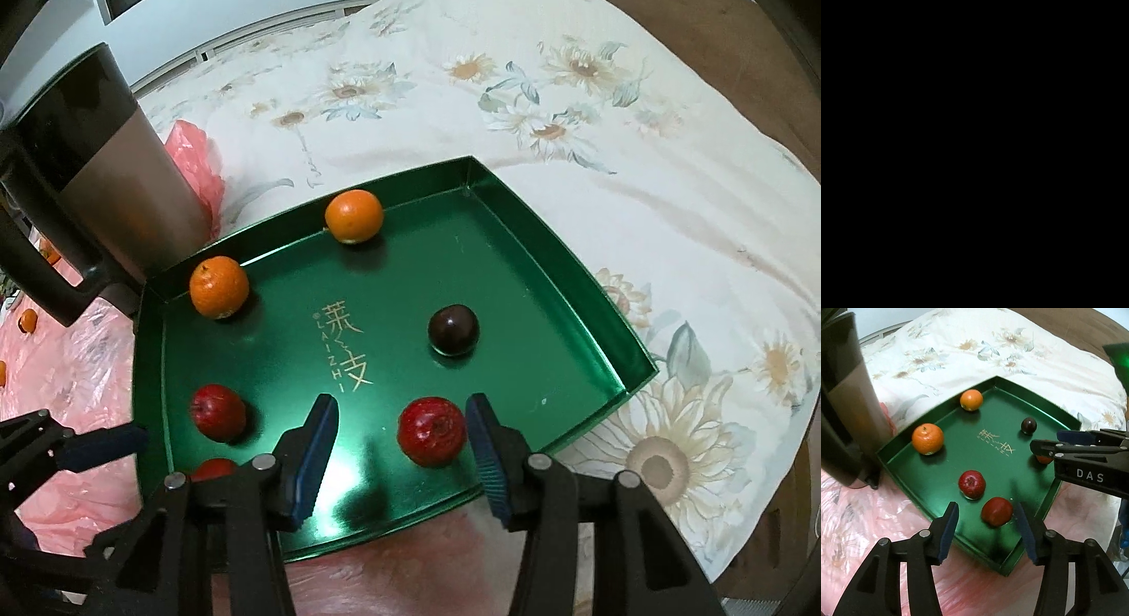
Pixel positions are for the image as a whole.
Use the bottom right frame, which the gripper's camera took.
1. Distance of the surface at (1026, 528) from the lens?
~8.6 cm
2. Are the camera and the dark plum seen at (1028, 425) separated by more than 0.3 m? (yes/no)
no
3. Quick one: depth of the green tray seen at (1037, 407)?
~28.4 cm
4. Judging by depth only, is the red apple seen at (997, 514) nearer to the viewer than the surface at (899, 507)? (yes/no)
yes
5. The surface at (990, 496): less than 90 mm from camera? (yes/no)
no
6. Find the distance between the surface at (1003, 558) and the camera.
~13.9 cm
